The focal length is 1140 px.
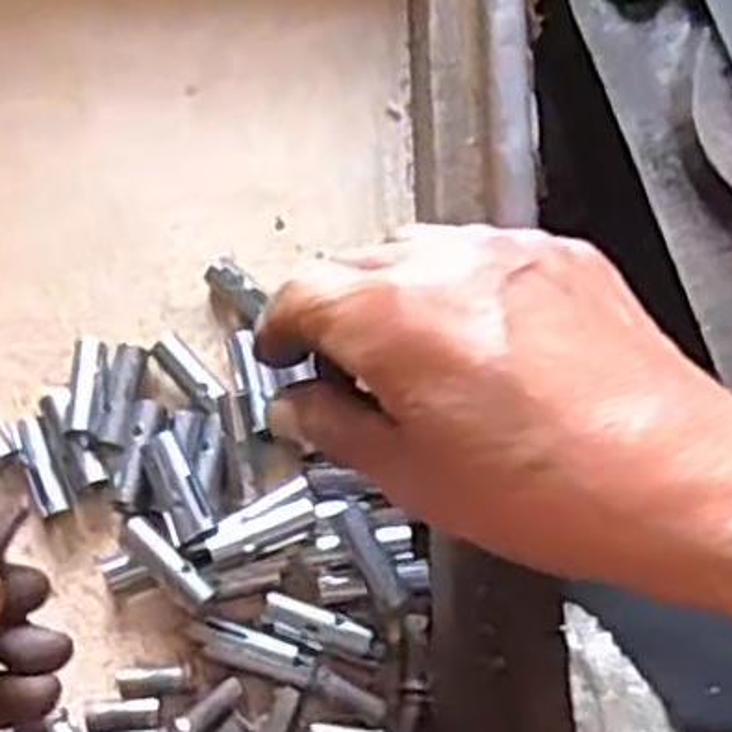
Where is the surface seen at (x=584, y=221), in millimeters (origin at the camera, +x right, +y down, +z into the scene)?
(84, -54, 462)

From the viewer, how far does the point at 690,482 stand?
0.251 metres

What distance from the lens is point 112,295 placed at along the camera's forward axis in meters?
0.418

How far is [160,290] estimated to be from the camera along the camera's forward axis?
0.418 m

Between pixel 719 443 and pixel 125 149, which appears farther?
pixel 125 149

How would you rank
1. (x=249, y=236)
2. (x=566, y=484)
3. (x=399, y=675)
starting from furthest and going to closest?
(x=249, y=236) > (x=399, y=675) > (x=566, y=484)

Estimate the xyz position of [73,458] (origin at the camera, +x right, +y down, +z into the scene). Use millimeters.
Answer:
(-102, 32, 390)

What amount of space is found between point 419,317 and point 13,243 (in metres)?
0.218

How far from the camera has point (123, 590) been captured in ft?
1.254

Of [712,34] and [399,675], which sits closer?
[399,675]

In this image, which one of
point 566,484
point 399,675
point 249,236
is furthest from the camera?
point 249,236

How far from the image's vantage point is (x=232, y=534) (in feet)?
1.236

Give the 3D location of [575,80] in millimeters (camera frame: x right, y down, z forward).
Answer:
(79, -107, 462)

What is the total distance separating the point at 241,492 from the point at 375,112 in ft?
0.502

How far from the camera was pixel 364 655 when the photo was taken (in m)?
0.365

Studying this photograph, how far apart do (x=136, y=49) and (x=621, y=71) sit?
185 mm

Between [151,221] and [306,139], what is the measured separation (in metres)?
0.066

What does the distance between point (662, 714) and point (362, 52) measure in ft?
0.866

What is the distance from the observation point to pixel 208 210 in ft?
1.407

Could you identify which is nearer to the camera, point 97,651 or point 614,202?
point 97,651

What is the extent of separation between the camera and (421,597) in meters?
0.375

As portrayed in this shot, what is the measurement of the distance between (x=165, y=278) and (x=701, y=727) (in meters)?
0.243

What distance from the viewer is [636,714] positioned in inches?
15.30
